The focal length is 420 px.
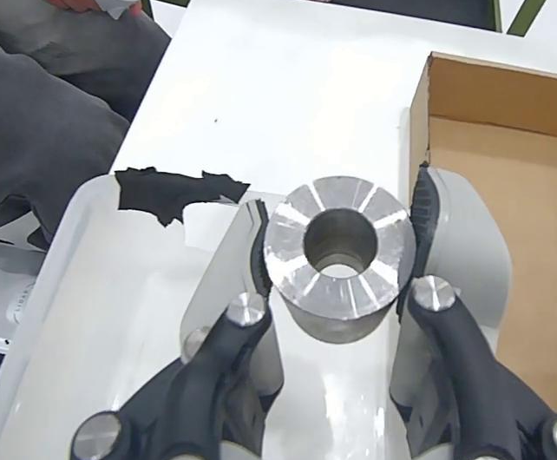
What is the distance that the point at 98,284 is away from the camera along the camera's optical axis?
0.306m

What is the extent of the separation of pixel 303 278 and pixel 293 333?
19.1cm

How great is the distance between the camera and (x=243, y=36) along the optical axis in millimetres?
433

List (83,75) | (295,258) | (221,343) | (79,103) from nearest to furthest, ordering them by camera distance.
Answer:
1. (221,343)
2. (295,258)
3. (79,103)
4. (83,75)

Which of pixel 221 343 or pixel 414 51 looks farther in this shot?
pixel 414 51

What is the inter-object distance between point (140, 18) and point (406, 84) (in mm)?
373

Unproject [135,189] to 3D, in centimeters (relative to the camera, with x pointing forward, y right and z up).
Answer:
(23.0, -7.4, 2.1)

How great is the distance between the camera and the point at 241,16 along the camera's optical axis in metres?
0.447

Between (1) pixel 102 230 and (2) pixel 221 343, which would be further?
(1) pixel 102 230

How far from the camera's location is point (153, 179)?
224mm

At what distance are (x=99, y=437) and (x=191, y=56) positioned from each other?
402 millimetres

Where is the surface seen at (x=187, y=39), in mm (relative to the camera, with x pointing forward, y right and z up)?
(431, -94, 194)

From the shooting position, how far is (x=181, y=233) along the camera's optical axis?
0.309m

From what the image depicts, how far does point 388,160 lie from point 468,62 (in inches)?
4.24

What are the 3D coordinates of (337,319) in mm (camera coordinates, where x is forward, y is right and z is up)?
(100, 14, -22)

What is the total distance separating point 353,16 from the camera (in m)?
0.450

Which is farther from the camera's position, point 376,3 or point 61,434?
point 376,3

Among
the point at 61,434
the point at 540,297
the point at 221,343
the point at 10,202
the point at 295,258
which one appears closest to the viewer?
the point at 221,343

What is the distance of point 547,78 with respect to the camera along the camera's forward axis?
1.016ft

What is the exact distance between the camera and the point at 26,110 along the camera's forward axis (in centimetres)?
43.1

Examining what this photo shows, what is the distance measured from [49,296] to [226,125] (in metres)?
0.219

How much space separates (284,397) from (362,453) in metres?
0.058

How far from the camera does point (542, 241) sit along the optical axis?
0.309 m
